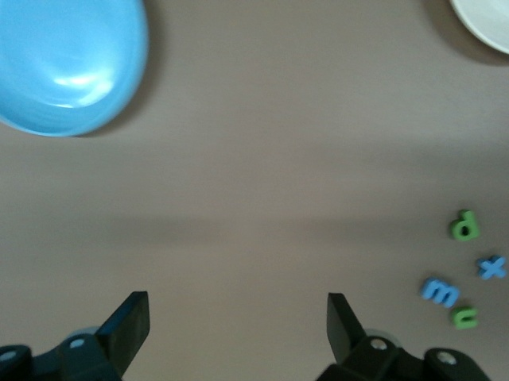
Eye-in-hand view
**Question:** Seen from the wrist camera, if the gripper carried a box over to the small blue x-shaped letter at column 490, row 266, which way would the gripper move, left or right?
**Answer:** right

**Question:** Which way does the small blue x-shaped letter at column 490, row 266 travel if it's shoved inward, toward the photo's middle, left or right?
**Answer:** left

